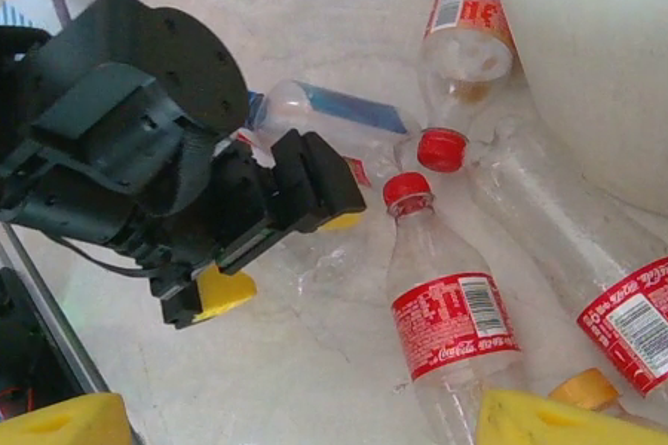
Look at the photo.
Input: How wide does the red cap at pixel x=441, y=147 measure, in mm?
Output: 29 mm
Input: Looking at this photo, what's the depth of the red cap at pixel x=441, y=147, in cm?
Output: 37.3 cm
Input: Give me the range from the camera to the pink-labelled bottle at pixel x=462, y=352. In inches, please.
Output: 11.8 in
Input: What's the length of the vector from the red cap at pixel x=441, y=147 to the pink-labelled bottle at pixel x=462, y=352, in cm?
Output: 13.5 cm
